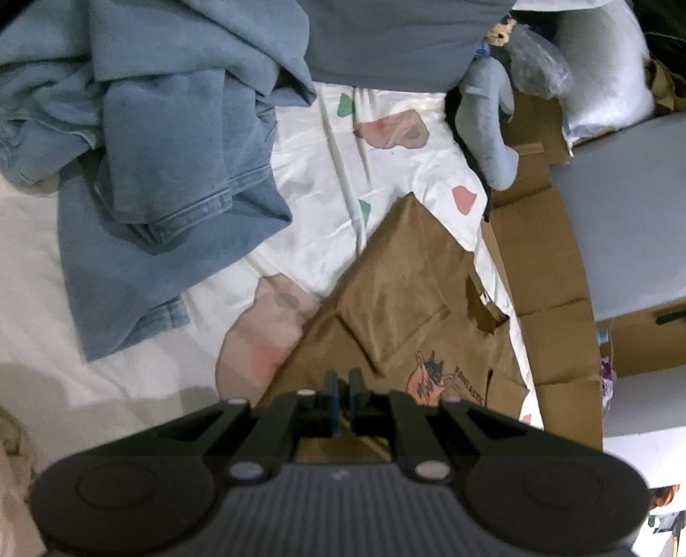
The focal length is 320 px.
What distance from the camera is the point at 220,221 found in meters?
0.27

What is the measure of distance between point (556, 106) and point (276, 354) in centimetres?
83.0

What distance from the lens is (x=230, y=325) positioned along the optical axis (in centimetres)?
27.2

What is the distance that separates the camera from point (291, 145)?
37.7cm

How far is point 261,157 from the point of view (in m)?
0.29

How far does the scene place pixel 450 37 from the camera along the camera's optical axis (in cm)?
37.4

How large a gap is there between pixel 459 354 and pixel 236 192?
421mm

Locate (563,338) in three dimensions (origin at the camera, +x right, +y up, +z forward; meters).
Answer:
(0.600, -0.103, 0.680)

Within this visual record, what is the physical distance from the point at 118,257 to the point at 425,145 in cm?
51.0

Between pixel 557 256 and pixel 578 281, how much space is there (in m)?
0.09

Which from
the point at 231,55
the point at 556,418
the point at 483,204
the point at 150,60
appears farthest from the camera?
the point at 556,418

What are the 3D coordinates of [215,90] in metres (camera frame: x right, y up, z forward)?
(-0.091, 0.158, 0.189)

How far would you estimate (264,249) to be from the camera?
12.19 inches

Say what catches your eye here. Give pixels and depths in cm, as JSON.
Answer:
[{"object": "crumpled blue denim garment", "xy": [163, 172], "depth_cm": 17.8}, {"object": "grey neck pillow", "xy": [485, 124], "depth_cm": 50.1}, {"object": "white bedsheet", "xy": [335, 180], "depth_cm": 40.1}, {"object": "word FANTASTIC", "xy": [468, 385], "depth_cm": 50.4}, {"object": "brown T-shirt", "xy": [407, 300], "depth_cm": 43.2}]

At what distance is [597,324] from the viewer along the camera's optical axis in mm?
670

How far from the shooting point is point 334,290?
14.03 inches

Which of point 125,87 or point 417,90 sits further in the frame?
point 417,90

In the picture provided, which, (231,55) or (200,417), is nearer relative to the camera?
(200,417)
